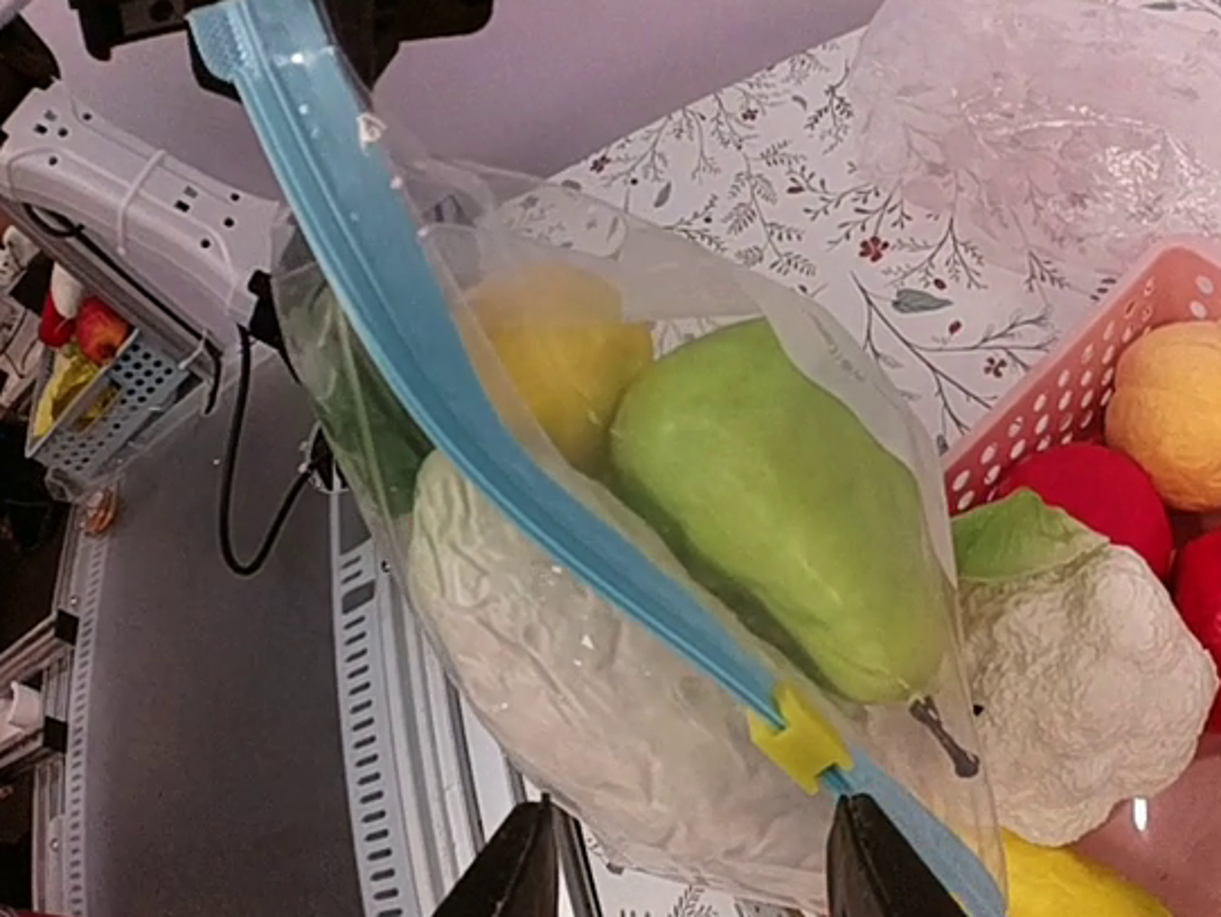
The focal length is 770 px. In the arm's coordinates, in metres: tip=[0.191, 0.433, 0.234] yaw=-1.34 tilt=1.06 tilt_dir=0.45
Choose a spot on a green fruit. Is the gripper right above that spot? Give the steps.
Green fruit: pixel (780, 503)
Where the gripper would land: (770, 841)
Gap right in the picture: about 0.011 m
Gap up in the picture: about 0.056 m
Picture right, in the arm's axes = (cos(yaw), sin(yaw)) = (cos(-1.34), sin(-1.34)) = (0.229, -0.973)
Picture up, in the arm's axes = (-sin(yaw), cos(yaw)) = (0.973, 0.229)
Move = gap right * picture right + gap up * picture up = 0.011 * (0.229, -0.973) + 0.056 * (0.973, 0.229) = (0.057, 0.002) m
Target = tip + move = (0.191, 0.433) + (0.057, 0.002) = (0.248, 0.435) m
Length of the move = sqrt(0.057^2 + 0.002^2) = 0.057 m
Lined up (within 0.02 m)? 0.057 >= 0.02, so no
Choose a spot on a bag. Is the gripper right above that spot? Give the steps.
Bag: pixel (566, 375)
Where the gripper would land: (770, 841)
Gap right in the picture: about -0.024 m
Gap up in the picture: about 0.083 m
Picture right, in the arm's axes = (cos(yaw), sin(yaw)) = (cos(-1.34), sin(-1.34)) = (0.229, -0.973)
Picture up, in the arm's axes = (-sin(yaw), cos(yaw)) = (0.973, 0.229)
Move = gap right * picture right + gap up * picture up = -0.024 * (0.229, -0.973) + 0.083 * (0.973, 0.229) = (0.075, 0.042) m
Target = tip + move = (0.191, 0.433) + (0.075, 0.042) = (0.266, 0.475) m
Length of the move = sqrt(0.075^2 + 0.042^2) = 0.086 m
Lined up (within 0.02 m)? 0.086 >= 0.02, so no
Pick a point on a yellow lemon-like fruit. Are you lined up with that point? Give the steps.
Yellow lemon-like fruit: pixel (1177, 408)
Where the gripper would land: (770, 841)
Gap right in the picture: about 0.133 m
Gap up in the picture: about 0.131 m
Picture right, in the arm's axes = (cos(yaw), sin(yaw)) = (cos(-1.34), sin(-1.34)) = (0.229, -0.973)
Picture up, in the arm's axes = (-sin(yaw), cos(yaw)) = (0.973, 0.229)
Move = gap right * picture right + gap up * picture up = 0.133 * (0.229, -0.973) + 0.131 * (0.973, 0.229) = (0.158, -0.099) m
Target = tip + move = (0.191, 0.433) + (0.158, -0.099) = (0.349, 0.334) m
Length of the move = sqrt(0.158^2 + (-0.099)^2) = 0.186 m
Lined up (within 0.02 m)? 0.186 >= 0.02, so no
